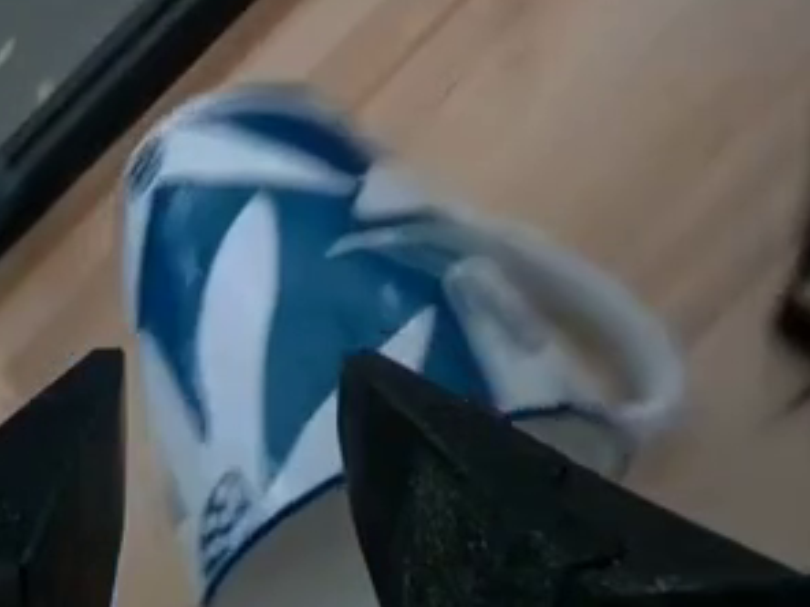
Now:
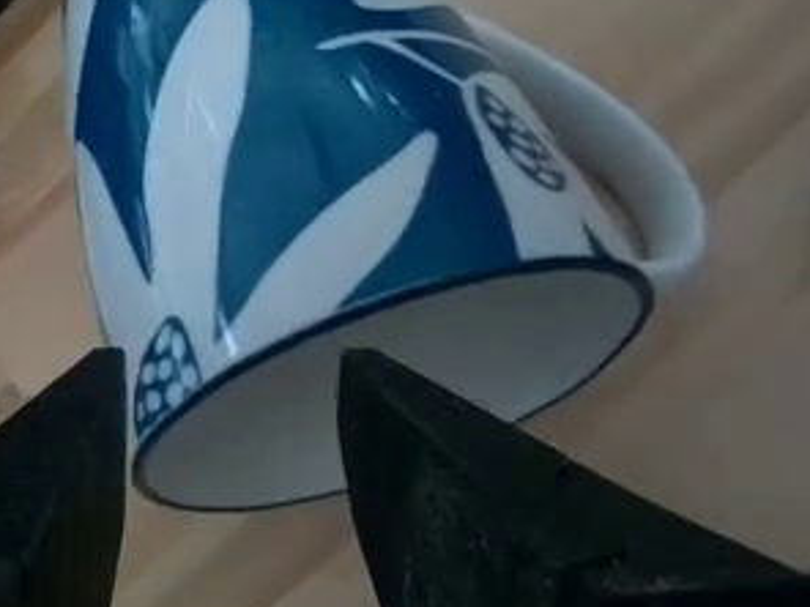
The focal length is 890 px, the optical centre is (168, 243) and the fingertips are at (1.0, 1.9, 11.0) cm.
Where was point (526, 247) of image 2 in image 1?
[503, 401]
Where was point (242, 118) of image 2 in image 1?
[276, 306]
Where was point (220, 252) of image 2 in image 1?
[264, 415]
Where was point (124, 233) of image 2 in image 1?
[183, 401]
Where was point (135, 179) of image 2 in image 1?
[189, 357]
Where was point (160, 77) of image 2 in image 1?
[205, 275]
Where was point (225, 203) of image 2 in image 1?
[267, 374]
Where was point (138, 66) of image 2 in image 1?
[186, 267]
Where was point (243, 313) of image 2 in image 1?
[286, 466]
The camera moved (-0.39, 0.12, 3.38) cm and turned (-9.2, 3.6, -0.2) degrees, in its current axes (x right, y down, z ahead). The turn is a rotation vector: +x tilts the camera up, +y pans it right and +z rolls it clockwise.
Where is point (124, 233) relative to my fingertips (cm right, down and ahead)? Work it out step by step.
Same point in image 1: (183, 401)
Lens distortion: too large to triangulate
Estimated depth: about 13.5 cm
Right of the camera = (x - centre x) * depth / focal length = (124 - 168) * 13.5 / 890 = -0.7 cm
Down from the camera = (y - centre y) * depth / focal length = (233 - 243) * 13.5 / 890 = -0.2 cm
From the fingertips = (right, down, depth) - fingertips = (-0.7, -0.2, 13.5) - (1.0, 1.9, 11.0) = (-1.7, -2.1, 2.5) cm
Between the fingers? no
